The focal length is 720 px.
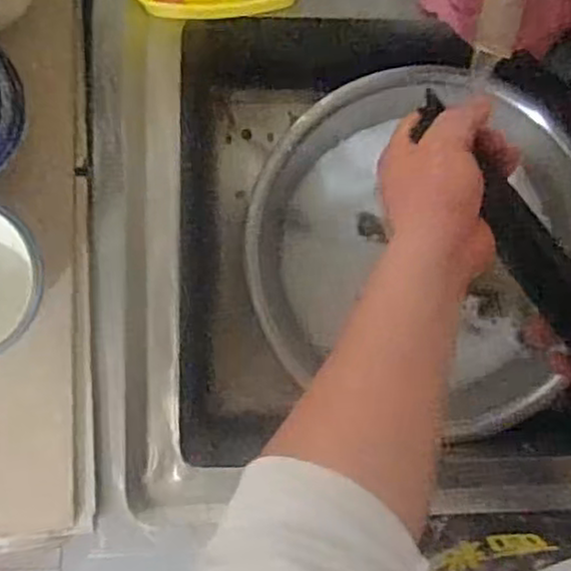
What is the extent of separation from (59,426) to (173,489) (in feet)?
0.368

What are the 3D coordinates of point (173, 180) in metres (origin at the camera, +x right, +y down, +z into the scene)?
(-0.100, -0.095, 0.656)

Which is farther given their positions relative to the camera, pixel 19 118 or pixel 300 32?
pixel 300 32

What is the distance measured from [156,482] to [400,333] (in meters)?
0.326

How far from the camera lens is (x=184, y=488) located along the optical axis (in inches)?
25.68

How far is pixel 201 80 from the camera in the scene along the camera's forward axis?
829 mm

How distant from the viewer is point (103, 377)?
0.649m

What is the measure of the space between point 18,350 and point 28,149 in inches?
6.65

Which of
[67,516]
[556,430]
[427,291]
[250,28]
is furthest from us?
[250,28]

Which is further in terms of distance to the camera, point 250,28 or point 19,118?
point 250,28

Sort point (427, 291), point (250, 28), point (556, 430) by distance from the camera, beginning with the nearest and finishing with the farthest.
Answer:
1. point (427, 291)
2. point (556, 430)
3. point (250, 28)

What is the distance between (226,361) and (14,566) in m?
0.766

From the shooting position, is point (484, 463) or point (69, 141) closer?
point (69, 141)

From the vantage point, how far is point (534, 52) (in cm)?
70.9

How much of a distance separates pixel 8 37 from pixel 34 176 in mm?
119

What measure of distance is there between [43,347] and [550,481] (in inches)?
19.98

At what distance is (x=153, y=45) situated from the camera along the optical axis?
63.5 cm

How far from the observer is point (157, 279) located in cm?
65.5

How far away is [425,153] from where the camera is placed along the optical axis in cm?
45.8

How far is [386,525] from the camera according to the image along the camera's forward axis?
1.211ft

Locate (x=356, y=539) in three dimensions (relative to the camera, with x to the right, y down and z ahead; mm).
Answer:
(35, 122, 354)

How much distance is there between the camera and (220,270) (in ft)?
2.875

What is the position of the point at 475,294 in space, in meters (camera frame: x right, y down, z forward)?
(0.226, 0.010, 0.845)
